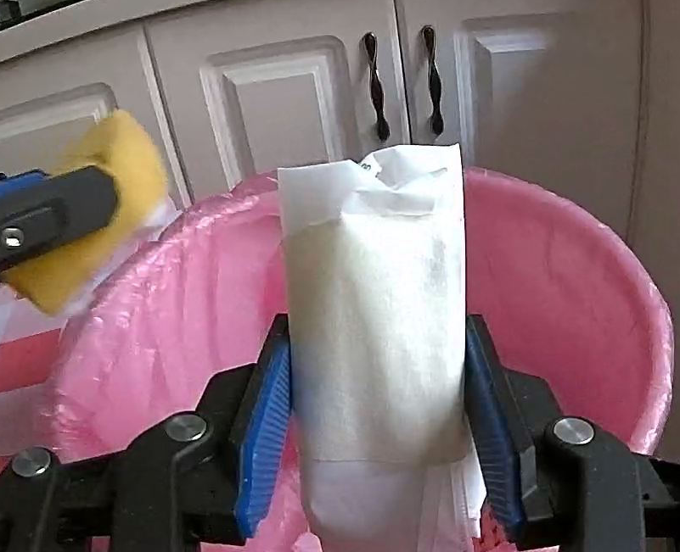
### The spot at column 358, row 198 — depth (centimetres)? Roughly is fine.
10 centimeters

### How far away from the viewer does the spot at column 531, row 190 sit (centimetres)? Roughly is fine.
24 centimeters

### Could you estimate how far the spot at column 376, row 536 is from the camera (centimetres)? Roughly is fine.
11 centimeters

